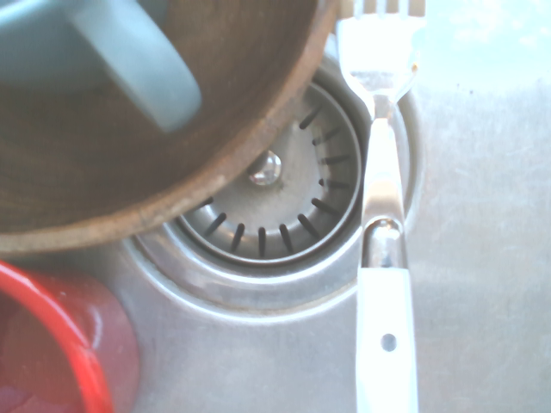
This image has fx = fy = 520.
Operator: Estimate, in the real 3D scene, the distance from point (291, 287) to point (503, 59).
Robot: 121 millimeters
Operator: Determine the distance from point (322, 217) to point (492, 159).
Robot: 70 millimeters
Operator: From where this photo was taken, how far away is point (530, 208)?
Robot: 206 millimeters
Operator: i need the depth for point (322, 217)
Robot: 211 millimeters
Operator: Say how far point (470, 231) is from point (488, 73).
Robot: 61 millimeters
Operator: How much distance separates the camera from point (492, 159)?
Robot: 205 millimeters
